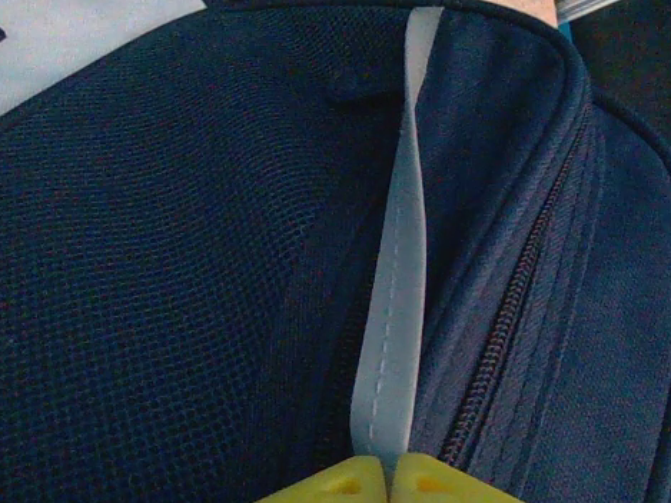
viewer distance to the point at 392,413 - 0.093 metres
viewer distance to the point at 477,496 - 0.072 metres
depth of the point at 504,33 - 0.148 metres
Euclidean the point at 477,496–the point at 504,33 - 0.121 metres
